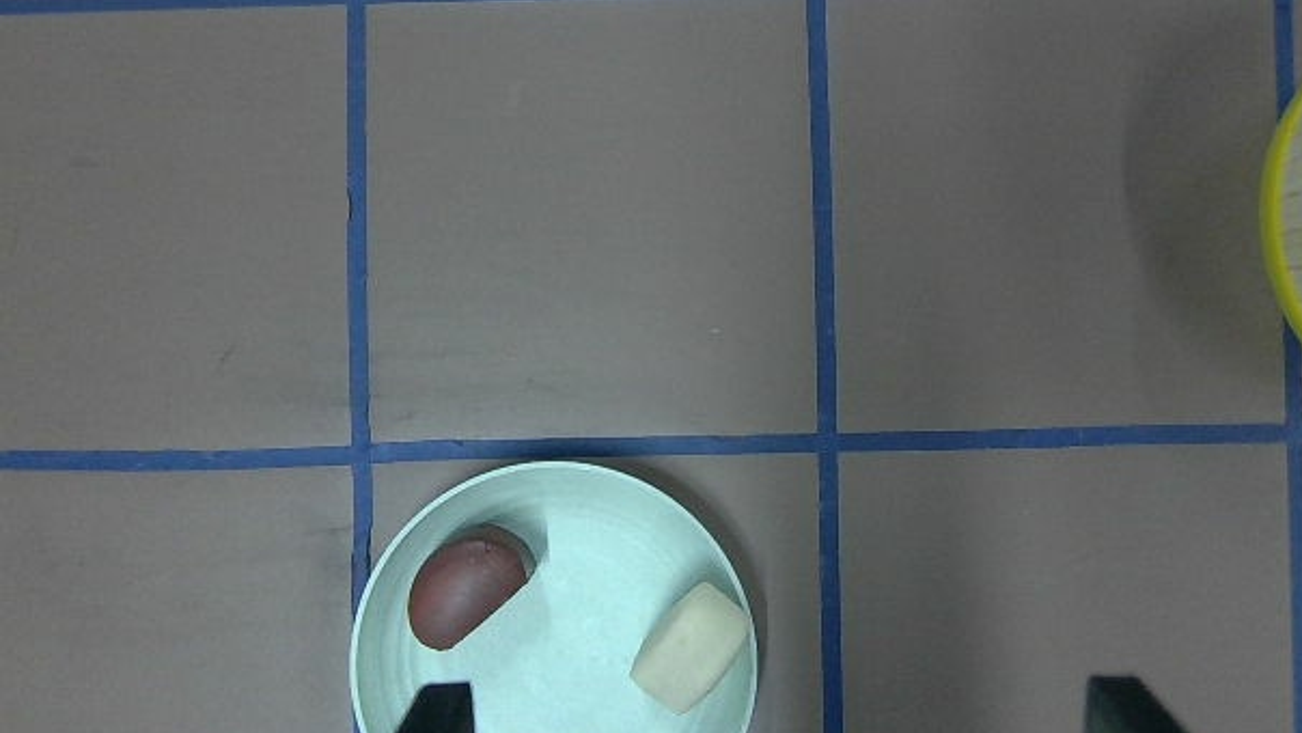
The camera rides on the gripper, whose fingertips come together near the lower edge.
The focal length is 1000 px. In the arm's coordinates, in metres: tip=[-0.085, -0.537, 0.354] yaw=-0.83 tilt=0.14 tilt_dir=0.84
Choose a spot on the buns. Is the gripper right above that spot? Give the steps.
Buns: at (468, 585)
Spot straight below the gripper: (731, 482)
Offset right in the picture ≈ -0.126 m
Offset up in the picture ≈ -0.043 m
Picture right, in the arm's axes = (cos(yaw), sin(yaw)) = (cos(-0.83), sin(-0.83)) = (0.675, -0.738)
Picture up, in the arm's axes = (-sin(yaw), cos(yaw)) = (0.738, 0.675)
Move = offset right × picture right + offset up × picture up = -0.126 × (0.675, -0.738) + (-0.043) × (0.738, 0.675) = (-0.117, 0.064) m
Goal = tip + move = (-0.085, -0.537) + (-0.117, 0.064) = (-0.202, -0.473) m
Distance to move = √((-0.117)² + 0.064²) = 0.133 m
Lined up (within 0.02 m)? 0.133 ≥ 0.02, so no
